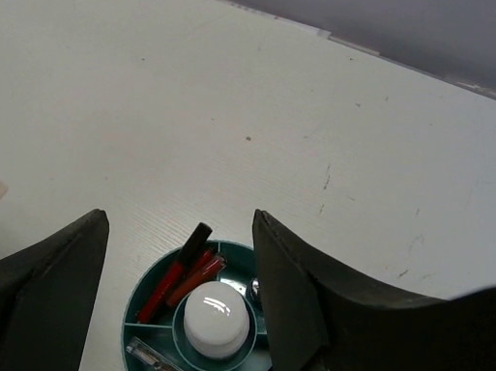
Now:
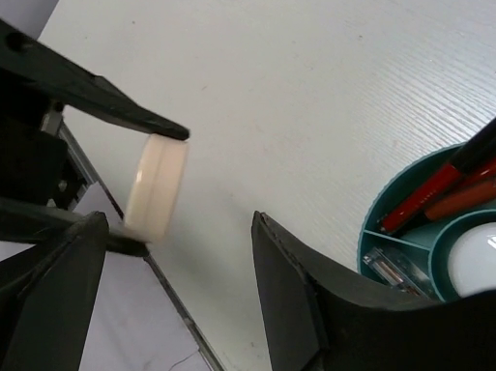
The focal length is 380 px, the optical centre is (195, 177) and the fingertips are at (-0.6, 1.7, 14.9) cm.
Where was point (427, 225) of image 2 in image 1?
[169, 313]
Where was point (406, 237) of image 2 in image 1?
[156, 323]
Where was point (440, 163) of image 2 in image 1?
[170, 262]
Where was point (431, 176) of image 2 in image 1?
[166, 272]
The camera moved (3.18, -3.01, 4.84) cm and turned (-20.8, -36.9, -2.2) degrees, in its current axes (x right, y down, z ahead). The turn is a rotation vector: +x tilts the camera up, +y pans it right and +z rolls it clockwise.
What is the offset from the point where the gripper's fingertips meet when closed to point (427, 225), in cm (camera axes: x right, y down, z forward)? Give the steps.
In image 1: (169, 313)
Lens distortion: small
Without the rotation = (169, 313) rotated by (20.8, 36.9, 2.2) degrees = (434, 180)
Parallax in y = 180 − 225 = -45 px
Pixels from centre = 180 − 177 = 3 px
Depth = (focal length × move down − pixels from centre × move ahead) ÷ parallax = (380 × (-3.01) − 3 × 4.84) ÷ (-45) = (-1143.8 − 14.52) ÷ (-45) = -1158.32 ÷ (-45) = 25.7 cm
Right of the camera ≈ 15.9 cm
Down from the camera ≈ 3.3 cm
Offset = (right, down, depth) − fingertips = (15.9, 3.3, 25.7) − (-0.6, 1.7, 14.9) = (16.5, 1.6, 10.8) cm
Between the fingers? no
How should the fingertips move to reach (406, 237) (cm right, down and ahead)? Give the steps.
In image 1: (156, 323)
Lens distortion: small
Without the rotation = (156, 323) rotated by (20.8, 36.9, 2.2) degrees = (416, 188)
Parallax in y = 188 − 237 = -49 px
Pixels from centre = 188 − 177 = 11 px
Depth = (focal length × move down − pixels from centre × move ahead) ÷ parallax = (380 × (-3.01) − 11 × 4.84) ÷ (-49) = (-1143.8 − 53.24) ÷ (-49) = -1197.04 ÷ (-49) = 24.4 cm
Right of the camera = (x − centre x) × depth ÷ focal length = (406 − 195) × 24.4 ÷ 380 = 13.5 cm
Down from the camera = (y − centre y) × depth ÷ focal length = (237 − 177) × 24.4 ÷ 380 = 3.9 cm
Offset = (right, down, depth) − fingertips = (13.5, 3.9, 24.4) − (-0.6, 1.7, 14.9) = (14.1, 2.2, 9.5) cm
Between the fingers? no
